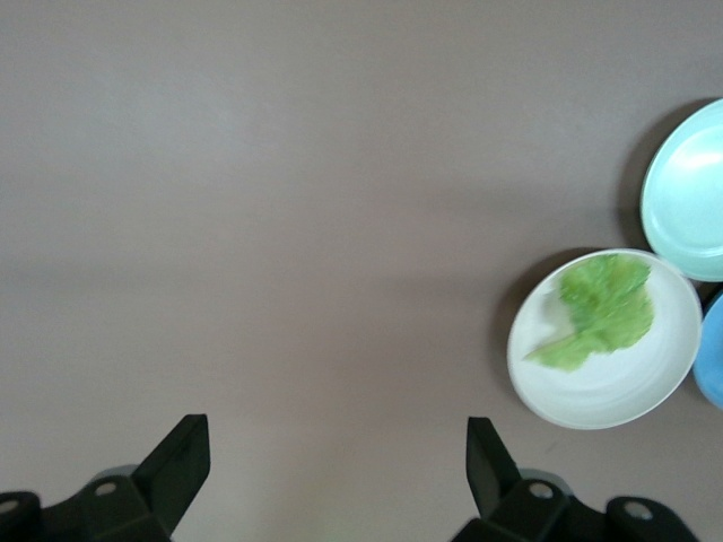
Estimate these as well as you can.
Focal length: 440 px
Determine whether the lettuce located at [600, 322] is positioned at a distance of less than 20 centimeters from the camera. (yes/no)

No.

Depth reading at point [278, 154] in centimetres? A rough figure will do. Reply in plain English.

The camera is 47 centimeters from point [278, 154].

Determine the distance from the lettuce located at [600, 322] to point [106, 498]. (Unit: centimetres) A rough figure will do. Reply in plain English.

About 53 centimeters, straight-line.

